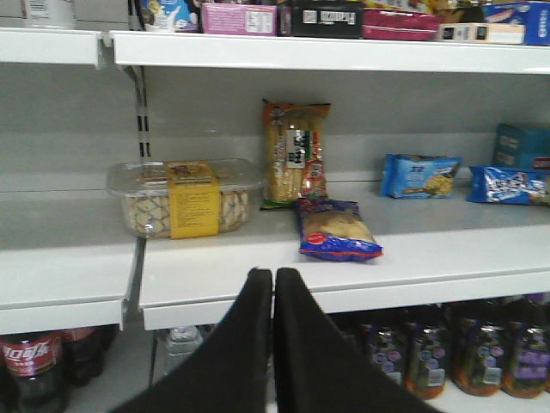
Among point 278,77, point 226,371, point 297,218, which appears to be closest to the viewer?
point 226,371

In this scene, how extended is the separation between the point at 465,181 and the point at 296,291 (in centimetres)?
96.0

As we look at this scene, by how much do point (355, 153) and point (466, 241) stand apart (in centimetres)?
29.6

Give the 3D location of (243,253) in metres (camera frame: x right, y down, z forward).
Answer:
(-0.047, 0.087, 0.617)

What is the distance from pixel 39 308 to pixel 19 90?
1.389 feet

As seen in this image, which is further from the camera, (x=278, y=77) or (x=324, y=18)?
(x=278, y=77)

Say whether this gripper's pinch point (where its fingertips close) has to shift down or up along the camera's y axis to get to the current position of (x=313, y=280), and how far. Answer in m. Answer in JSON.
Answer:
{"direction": "down", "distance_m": 0.086}

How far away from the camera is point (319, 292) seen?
1.816 feet

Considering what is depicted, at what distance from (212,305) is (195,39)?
0.306 m

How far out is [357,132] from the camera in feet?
2.910

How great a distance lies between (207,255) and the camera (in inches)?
23.97

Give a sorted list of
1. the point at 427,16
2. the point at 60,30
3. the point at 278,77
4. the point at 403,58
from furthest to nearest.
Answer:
the point at 278,77
the point at 427,16
the point at 403,58
the point at 60,30

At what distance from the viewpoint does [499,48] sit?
490 mm

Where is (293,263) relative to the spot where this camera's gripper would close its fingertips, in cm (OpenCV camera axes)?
(2.4, 7.0, 48.5)

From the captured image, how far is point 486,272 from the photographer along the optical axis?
0.607 metres

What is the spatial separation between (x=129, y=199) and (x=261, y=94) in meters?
0.338

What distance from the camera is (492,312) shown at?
0.751 m

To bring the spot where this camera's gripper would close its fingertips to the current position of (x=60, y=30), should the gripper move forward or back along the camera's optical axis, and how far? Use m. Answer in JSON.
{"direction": "forward", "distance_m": 0.294}

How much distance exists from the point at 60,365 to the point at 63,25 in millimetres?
517

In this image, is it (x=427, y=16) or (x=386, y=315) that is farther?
(x=386, y=315)

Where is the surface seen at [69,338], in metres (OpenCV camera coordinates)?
(-0.346, 0.242, 0.718)

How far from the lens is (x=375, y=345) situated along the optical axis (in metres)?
0.722

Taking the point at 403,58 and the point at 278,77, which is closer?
the point at 403,58

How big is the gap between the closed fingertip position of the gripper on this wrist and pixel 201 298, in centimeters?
41.5

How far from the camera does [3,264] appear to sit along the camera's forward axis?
578 mm

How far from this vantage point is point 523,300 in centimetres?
76.5

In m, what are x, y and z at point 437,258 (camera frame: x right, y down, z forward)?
(0.241, 0.097, 0.640)
